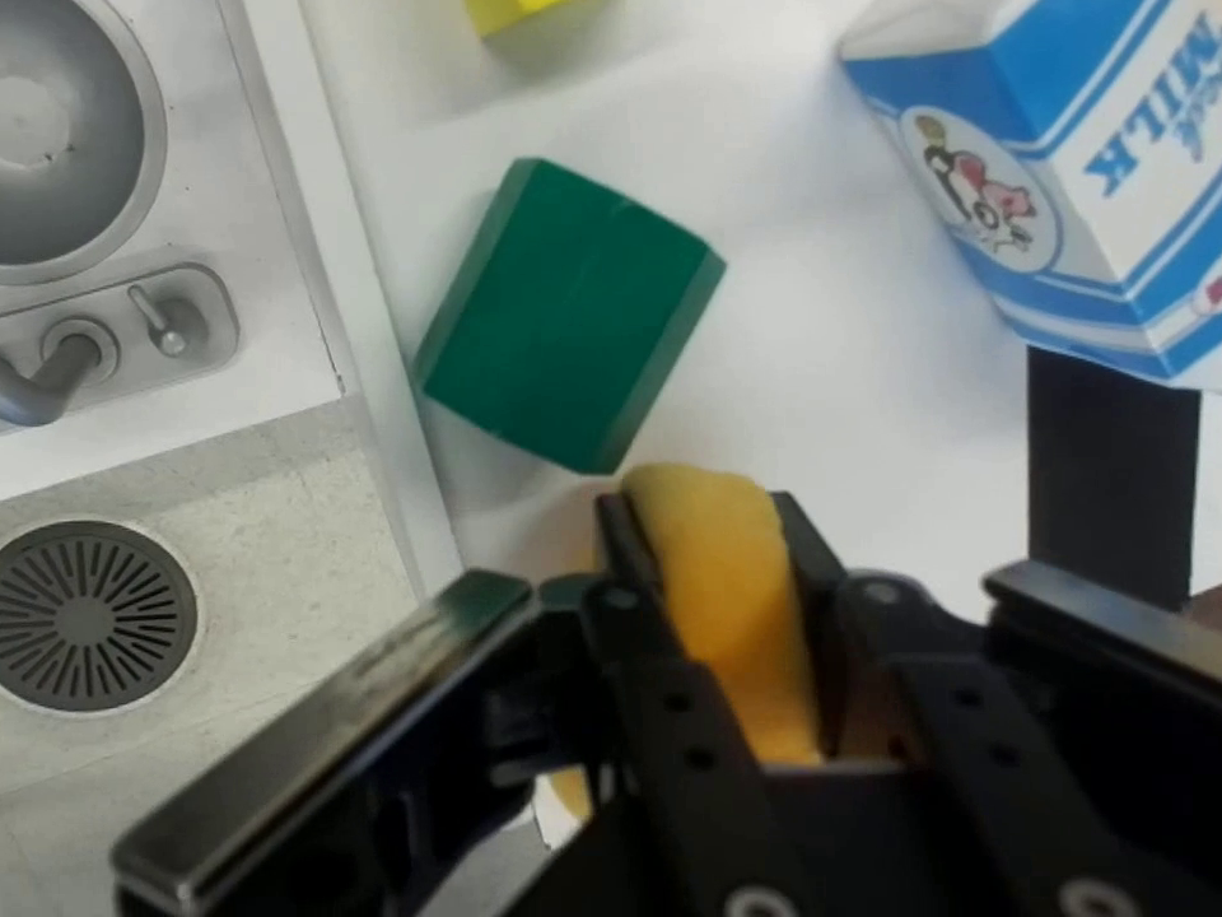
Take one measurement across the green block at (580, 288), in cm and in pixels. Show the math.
True size ≈ 4.0 cm
Opposite edges: (503, 438), (628, 198)
Size in the image = √((628 − 503)² + (438 − 198)²) = 271 px
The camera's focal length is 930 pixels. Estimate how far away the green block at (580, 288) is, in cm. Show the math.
Distance = focal length × true size ÷ size in the image = 930 × 4.0 ÷ 271 = 13.7 cm
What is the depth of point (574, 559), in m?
0.19
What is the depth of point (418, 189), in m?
0.16
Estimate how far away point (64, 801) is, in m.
1.01
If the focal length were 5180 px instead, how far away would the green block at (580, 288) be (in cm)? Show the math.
Distance = focal length × true size ÷ size in the image = 5180 × 4.0 ÷ 271 = 76.5 cm
